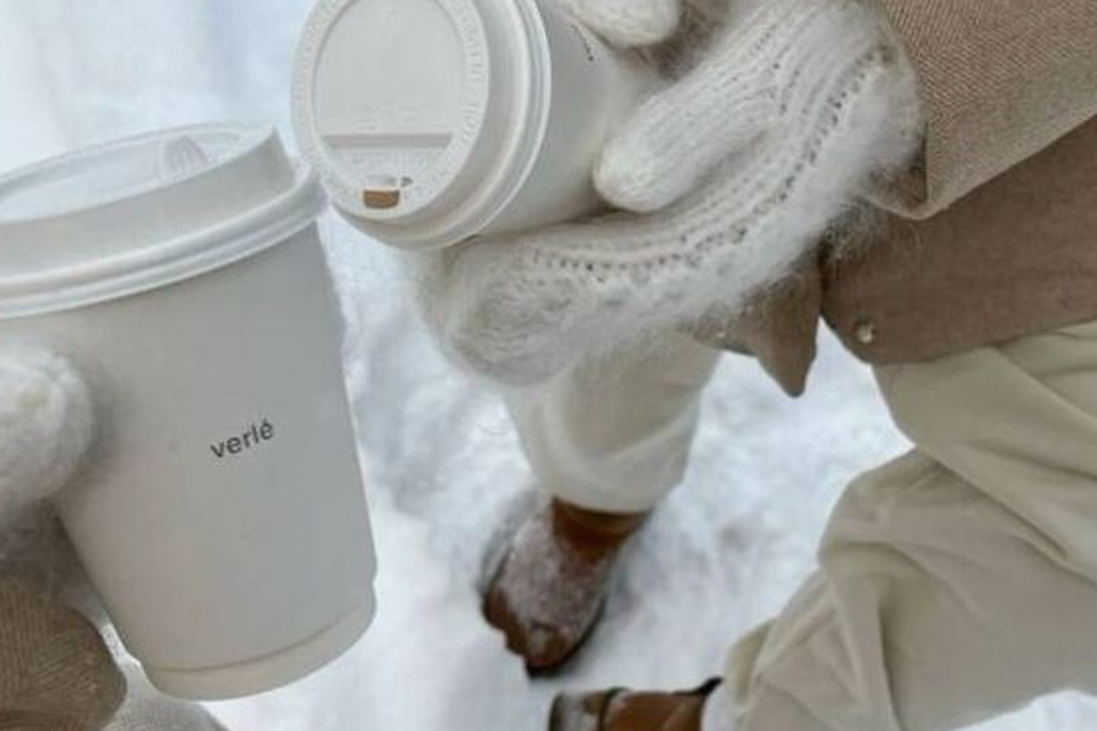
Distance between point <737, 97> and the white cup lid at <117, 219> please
20.9 cm
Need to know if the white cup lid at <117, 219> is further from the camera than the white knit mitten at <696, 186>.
no
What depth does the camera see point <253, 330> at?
59.3 cm
